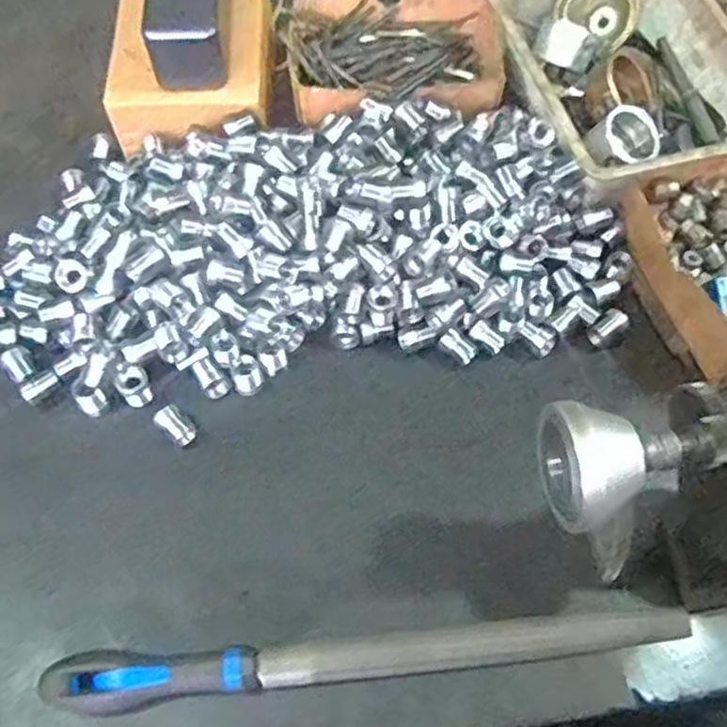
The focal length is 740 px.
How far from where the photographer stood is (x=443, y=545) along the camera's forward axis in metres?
0.46

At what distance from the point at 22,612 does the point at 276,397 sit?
0.664 feet

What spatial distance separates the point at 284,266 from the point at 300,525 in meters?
0.17

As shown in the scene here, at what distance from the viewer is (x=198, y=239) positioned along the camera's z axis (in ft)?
1.67

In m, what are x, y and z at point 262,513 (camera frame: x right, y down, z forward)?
(-0.064, 0.096, 0.466)

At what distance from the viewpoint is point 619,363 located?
51.9cm

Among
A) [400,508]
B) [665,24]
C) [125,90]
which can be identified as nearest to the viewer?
[400,508]

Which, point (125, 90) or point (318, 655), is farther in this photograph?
point (125, 90)

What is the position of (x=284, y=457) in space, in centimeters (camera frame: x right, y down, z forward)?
(-5.2, 6.2, 48.7)

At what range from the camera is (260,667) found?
1.305 ft

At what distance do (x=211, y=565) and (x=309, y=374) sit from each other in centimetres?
14.6

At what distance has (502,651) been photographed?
417mm

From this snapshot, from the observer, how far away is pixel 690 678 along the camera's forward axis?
40.8 cm

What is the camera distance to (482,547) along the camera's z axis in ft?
1.49

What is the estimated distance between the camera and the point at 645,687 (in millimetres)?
405

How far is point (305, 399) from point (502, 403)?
0.14 metres

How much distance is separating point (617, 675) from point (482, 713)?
0.270 feet

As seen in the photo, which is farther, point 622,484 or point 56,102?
point 56,102

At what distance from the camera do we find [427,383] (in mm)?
512

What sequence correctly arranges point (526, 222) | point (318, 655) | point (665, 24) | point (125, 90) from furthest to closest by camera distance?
point (665, 24), point (125, 90), point (526, 222), point (318, 655)

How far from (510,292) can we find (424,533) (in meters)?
0.18

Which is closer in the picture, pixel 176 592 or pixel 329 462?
pixel 176 592

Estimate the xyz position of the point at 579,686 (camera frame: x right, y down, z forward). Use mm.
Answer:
(124, 185, 408)
